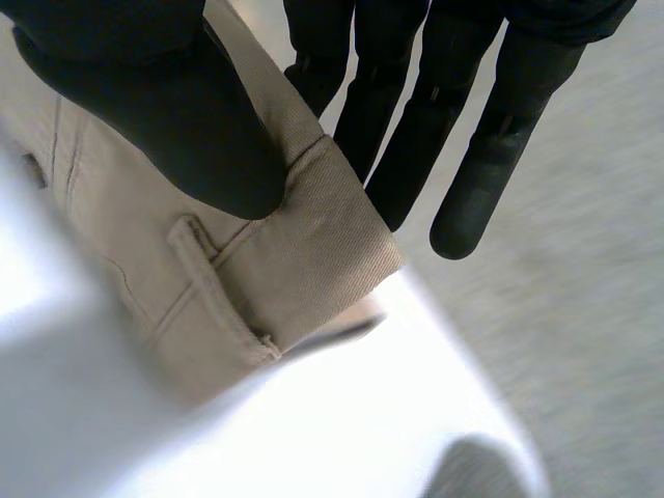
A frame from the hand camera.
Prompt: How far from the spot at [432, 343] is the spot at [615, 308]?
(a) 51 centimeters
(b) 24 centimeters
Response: b

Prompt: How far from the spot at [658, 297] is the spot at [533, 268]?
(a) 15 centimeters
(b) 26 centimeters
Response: a

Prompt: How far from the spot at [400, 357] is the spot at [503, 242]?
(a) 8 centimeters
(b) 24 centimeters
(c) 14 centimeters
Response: b

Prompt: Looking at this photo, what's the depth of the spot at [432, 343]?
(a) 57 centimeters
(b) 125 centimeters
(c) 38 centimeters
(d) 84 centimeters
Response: a

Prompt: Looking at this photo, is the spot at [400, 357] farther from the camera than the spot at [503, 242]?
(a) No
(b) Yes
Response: a

